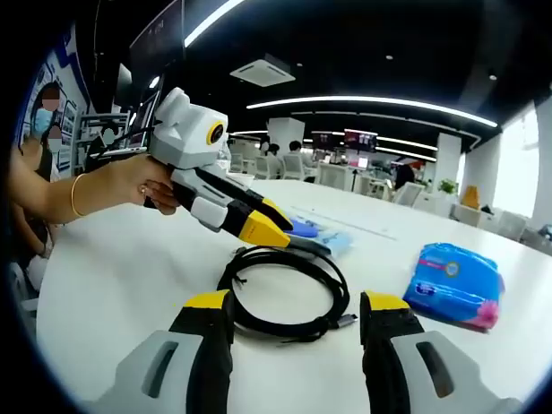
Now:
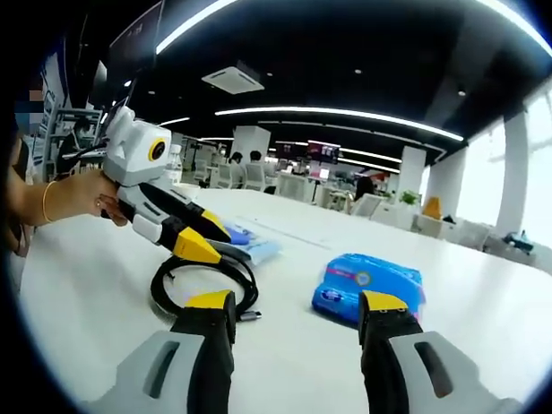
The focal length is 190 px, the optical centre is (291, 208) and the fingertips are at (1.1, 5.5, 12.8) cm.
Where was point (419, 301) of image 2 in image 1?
[498, 289]
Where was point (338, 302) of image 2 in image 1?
[431, 295]
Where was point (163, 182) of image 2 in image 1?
[217, 169]
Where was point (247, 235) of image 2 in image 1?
[313, 226]
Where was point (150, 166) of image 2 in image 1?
[207, 150]
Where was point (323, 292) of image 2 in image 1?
[417, 286]
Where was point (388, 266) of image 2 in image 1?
[474, 255]
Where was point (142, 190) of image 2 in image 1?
[197, 174]
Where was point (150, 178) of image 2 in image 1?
[204, 164]
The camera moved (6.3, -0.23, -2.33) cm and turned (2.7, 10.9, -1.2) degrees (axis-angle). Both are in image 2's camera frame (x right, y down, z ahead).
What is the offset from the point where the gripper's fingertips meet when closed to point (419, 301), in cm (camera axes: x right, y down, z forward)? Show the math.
Same point in image 1: (498, 289)
Lens distortion: too large to triangulate
Estimated depth ~ 14.8 cm
Right of the camera ~ 13.4 cm
Down from the camera ~ 9.7 cm
Offset = (right, down, depth) - fingertips = (13.4, 9.7, 14.8) - (1.1, 5.5, 12.8) = (12.3, 4.2, 2.0) cm
Between the fingers? no
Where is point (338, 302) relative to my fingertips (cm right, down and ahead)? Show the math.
Same point in image 1: (431, 295)
Lens distortion: too large to triangulate
Estimated depth ~ 18.4 cm
Right of the camera ~ 5.1 cm
Down from the camera ~ 10.2 cm
Offset = (right, down, depth) - fingertips = (5.1, 10.2, 18.4) - (1.1, 5.5, 12.8) = (4.0, 4.7, 5.6) cm
Between the fingers? no
